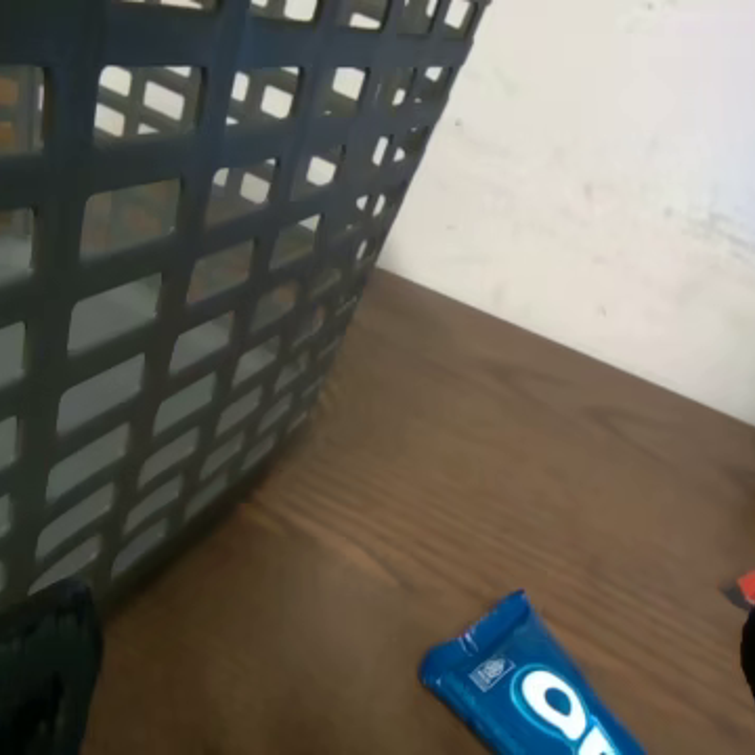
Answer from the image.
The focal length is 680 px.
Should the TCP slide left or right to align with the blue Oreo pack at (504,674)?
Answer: Right.
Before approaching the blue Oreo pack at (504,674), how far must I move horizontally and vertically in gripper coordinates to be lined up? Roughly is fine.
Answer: Right by 4 cm / down by 15 cm.
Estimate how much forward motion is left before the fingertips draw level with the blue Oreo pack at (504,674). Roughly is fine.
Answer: 12 cm.
